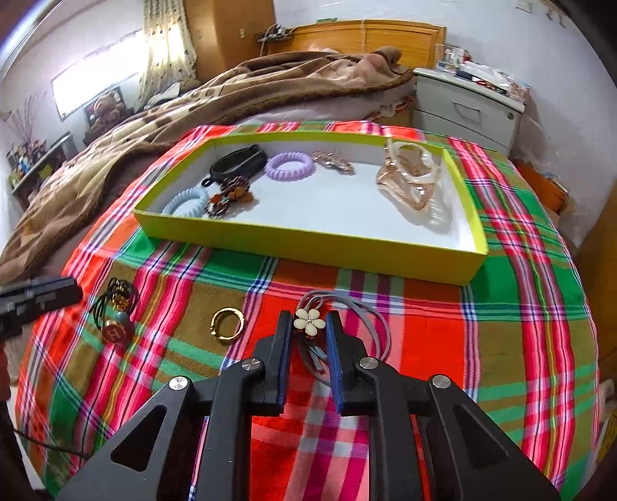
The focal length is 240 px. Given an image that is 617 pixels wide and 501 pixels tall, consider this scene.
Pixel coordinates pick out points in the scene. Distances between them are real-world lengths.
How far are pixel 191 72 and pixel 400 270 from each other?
2.702 meters

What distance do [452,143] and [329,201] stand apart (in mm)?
243

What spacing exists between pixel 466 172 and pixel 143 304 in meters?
0.349

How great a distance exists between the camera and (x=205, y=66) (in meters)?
1.486

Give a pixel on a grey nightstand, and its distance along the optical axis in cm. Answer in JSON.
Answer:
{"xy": [467, 112], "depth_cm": 53.0}

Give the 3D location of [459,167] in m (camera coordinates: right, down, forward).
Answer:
(0.184, -0.110, 0.227)

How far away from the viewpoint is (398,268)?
5.36 inches

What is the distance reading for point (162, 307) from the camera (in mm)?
144

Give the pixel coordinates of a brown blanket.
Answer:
(231, 92)

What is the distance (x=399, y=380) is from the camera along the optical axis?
6.4 centimetres

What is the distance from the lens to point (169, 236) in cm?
18.1

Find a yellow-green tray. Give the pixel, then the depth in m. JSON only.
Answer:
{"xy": [308, 246], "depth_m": 0.142}

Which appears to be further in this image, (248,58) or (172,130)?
(248,58)

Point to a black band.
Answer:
(237, 164)

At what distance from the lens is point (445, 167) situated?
0.194 m

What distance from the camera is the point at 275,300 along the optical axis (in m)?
0.141

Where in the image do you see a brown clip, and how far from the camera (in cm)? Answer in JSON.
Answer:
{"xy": [229, 196], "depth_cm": 19.0}

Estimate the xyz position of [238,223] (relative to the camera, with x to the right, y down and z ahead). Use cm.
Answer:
(-4.2, -2.2, 14.0)

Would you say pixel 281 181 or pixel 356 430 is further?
pixel 281 181

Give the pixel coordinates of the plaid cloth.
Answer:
(520, 308)

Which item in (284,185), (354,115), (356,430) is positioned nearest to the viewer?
(356,430)

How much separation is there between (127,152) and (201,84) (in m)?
2.093

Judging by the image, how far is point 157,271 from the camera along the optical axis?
6.38 inches
